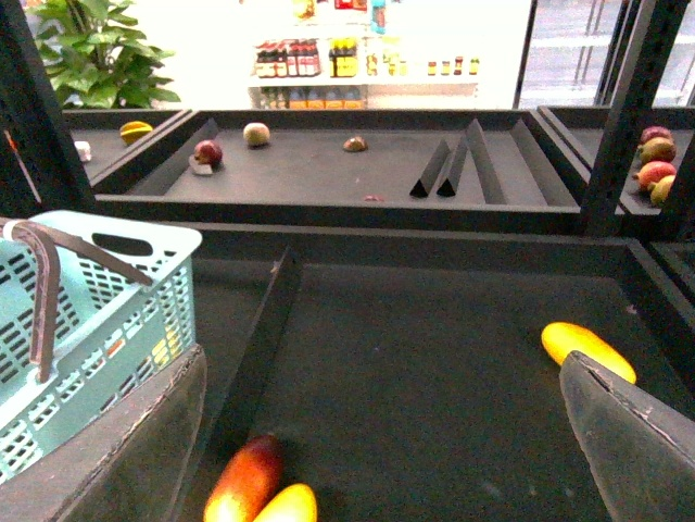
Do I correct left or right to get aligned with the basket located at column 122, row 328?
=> left
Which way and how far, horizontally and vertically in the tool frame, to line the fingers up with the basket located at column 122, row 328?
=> Left by 24.5 cm; down by 21.2 cm
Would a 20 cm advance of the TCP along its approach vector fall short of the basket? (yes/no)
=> Yes
